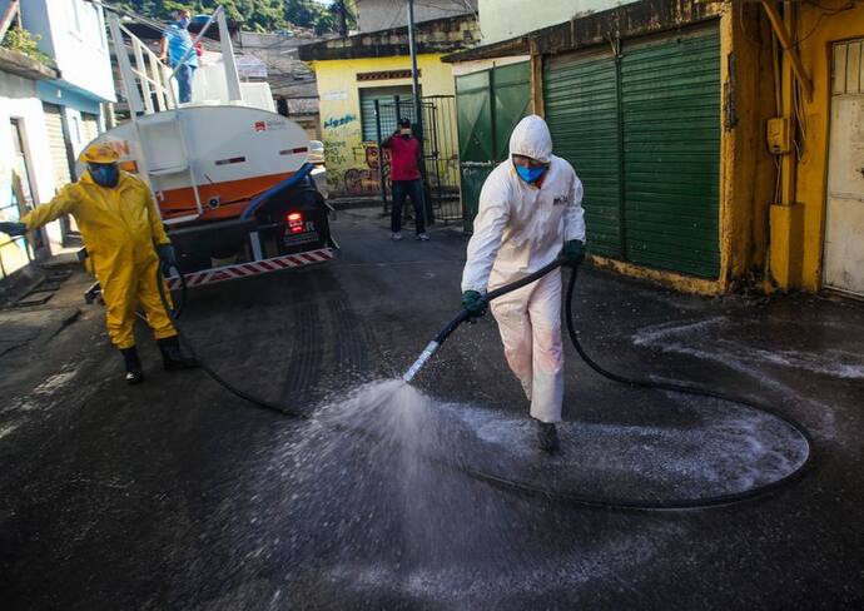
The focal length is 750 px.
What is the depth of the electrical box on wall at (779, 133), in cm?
660.9
